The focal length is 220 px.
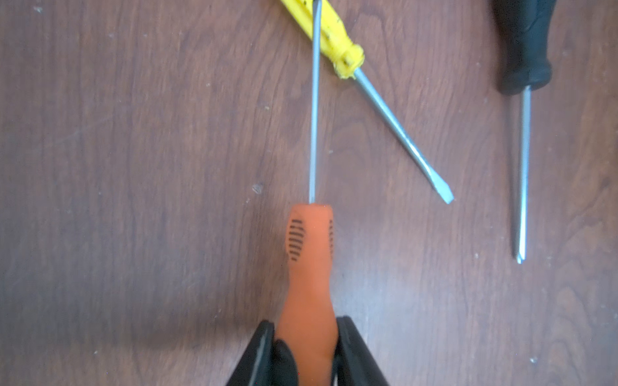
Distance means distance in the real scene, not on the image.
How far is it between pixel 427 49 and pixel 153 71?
0.509 ft

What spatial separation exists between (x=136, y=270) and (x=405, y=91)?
0.576 feet

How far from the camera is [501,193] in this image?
14.6 cm

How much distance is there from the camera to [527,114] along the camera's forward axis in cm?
14.4

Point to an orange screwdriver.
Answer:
[310, 263]

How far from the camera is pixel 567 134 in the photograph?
0.504 feet

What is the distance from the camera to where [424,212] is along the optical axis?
0.453 feet

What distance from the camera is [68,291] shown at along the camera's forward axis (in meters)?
0.11

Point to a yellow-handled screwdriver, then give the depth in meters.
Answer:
[337,39], 0.113 meters

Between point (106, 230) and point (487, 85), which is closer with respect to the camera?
point (106, 230)

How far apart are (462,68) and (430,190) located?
7.4 cm

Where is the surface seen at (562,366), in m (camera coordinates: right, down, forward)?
(0.180, 0.115, 0.156)

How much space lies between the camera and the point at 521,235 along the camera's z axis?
0.482 ft

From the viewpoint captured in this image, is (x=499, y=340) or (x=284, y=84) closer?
(x=284, y=84)

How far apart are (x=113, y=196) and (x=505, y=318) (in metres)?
0.25

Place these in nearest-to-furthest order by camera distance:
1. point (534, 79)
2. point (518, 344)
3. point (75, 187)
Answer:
1. point (75, 187)
2. point (534, 79)
3. point (518, 344)

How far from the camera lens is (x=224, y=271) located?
119 millimetres

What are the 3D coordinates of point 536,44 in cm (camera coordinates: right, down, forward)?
(12.9, -7.9, 12.9)

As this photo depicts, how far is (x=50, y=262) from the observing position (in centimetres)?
10.7
